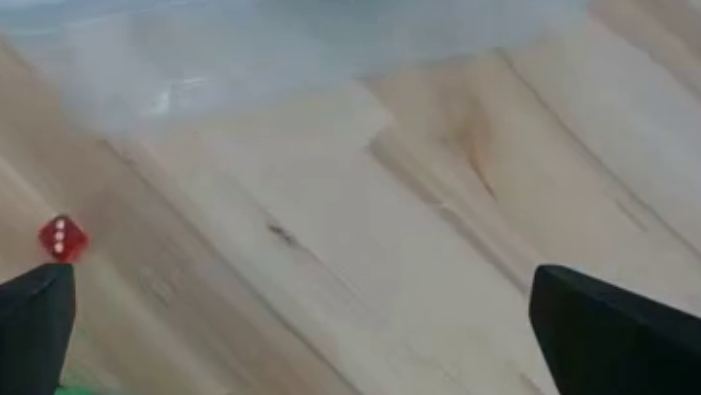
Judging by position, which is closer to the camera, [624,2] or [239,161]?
[239,161]

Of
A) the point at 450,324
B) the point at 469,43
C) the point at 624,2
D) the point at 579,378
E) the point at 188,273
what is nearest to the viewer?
the point at 579,378

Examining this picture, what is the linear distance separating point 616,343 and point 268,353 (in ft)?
0.562

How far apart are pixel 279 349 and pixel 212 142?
8.8 cm

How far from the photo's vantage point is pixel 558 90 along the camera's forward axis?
304mm

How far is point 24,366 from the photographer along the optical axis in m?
0.082

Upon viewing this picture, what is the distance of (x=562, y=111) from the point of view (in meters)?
0.302

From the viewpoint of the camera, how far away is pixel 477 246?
0.910 ft

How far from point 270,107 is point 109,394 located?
0.432 feet

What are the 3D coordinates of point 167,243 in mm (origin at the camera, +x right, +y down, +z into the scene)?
(-73, 18, 243)

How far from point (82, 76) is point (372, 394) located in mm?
175

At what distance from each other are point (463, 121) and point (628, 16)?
0.103m

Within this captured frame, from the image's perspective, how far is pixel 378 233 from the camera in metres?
0.267

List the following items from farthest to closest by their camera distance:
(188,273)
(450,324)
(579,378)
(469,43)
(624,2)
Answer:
1. (624,2)
2. (469,43)
3. (450,324)
4. (188,273)
5. (579,378)

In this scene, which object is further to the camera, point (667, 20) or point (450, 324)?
point (667, 20)

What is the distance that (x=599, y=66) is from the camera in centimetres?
31.2

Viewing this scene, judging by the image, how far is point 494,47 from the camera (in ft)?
0.986

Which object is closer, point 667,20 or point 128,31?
point 128,31

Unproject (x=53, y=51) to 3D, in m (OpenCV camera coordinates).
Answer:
(-0.125, -0.062, 0.247)

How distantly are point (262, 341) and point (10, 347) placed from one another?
17.2cm

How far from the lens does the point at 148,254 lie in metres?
0.240

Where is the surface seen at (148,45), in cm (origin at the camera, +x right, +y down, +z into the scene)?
(-8.7, -6.5, 25.8)

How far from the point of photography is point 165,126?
25.3 cm
